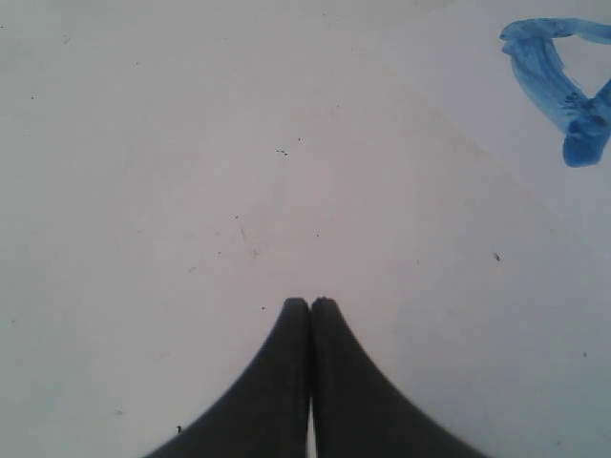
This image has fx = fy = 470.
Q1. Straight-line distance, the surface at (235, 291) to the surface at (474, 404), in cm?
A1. The real-world distance between the surface at (235, 291) and the surface at (474, 404) is approximately 13.3 cm.

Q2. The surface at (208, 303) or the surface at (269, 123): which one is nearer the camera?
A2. In the depth comparison of the surface at (208, 303) and the surface at (269, 123), the closer one is the surface at (208, 303).

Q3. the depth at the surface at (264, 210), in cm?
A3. The surface at (264, 210) has a depth from the camera of 29.6 cm.

